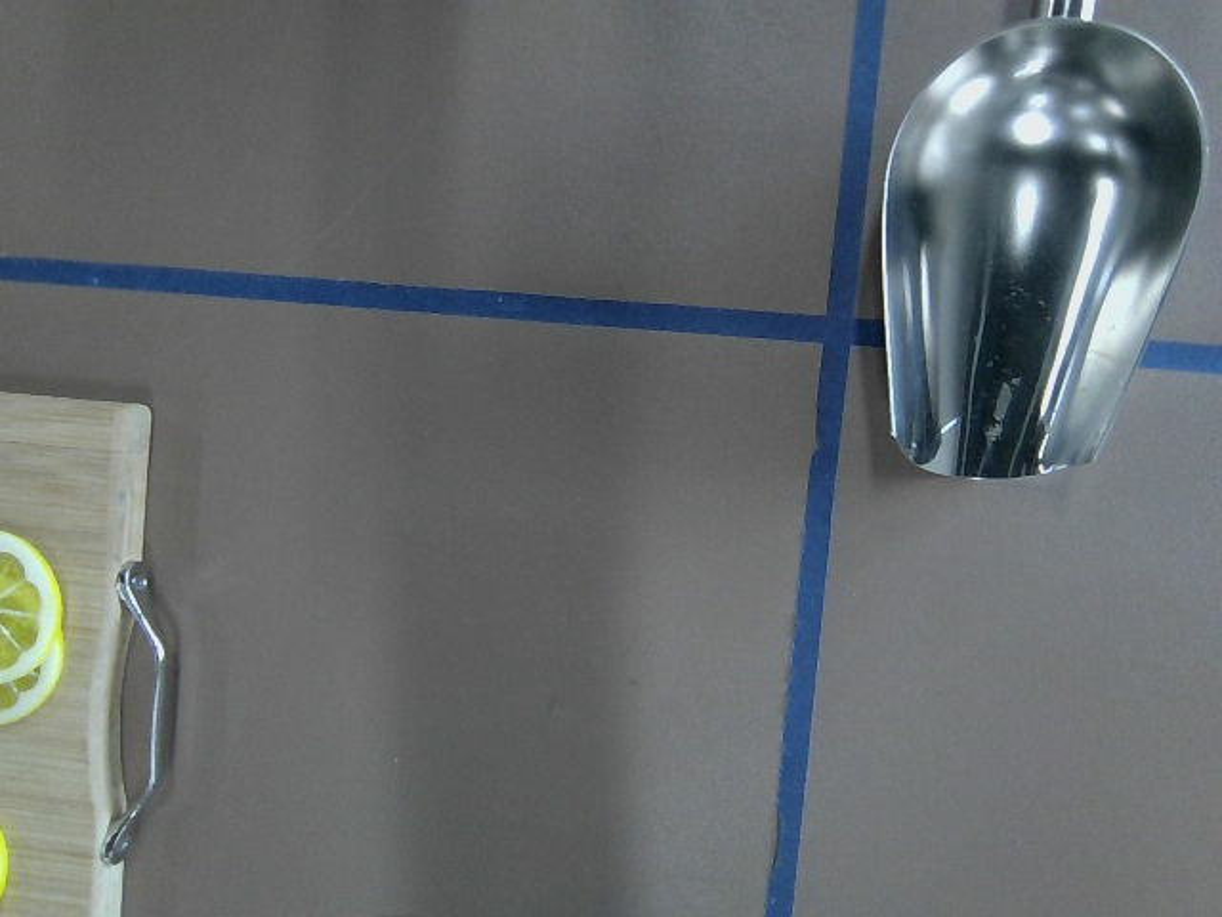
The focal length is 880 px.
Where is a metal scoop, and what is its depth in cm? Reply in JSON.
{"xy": [1045, 167], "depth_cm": 28.4}
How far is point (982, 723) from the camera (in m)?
0.325
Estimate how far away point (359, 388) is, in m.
0.340
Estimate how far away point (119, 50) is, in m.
0.343
